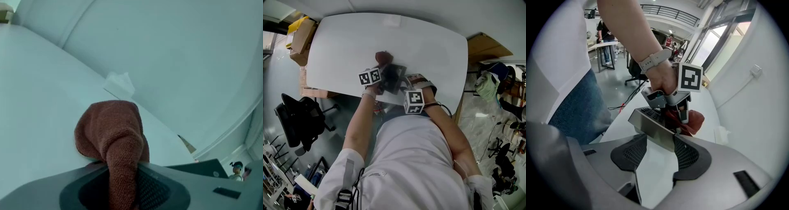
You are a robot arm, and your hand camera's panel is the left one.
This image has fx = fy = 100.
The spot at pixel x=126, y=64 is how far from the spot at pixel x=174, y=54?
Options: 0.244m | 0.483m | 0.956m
0.244m
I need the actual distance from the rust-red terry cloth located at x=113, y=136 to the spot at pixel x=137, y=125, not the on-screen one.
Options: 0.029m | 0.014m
0.029m
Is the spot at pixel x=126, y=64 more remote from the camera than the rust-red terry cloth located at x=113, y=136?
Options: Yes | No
Yes
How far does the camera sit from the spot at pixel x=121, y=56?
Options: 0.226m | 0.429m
0.429m
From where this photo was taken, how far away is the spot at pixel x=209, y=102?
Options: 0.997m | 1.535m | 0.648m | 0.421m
0.648m
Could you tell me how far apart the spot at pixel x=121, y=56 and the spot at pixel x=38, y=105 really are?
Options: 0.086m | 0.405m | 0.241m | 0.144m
0.405m
